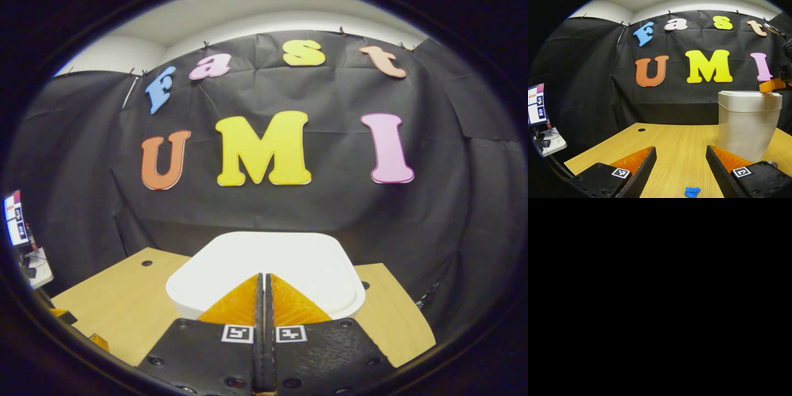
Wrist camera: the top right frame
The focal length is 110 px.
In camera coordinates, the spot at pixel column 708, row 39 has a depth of 26 in.
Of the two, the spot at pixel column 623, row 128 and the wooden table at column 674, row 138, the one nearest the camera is the wooden table at column 674, row 138.
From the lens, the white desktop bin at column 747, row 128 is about 7 in away.
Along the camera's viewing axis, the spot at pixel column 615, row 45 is 34 in out.
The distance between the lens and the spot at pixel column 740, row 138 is 8 in.
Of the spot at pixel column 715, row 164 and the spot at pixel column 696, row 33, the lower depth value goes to the spot at pixel column 715, row 164.
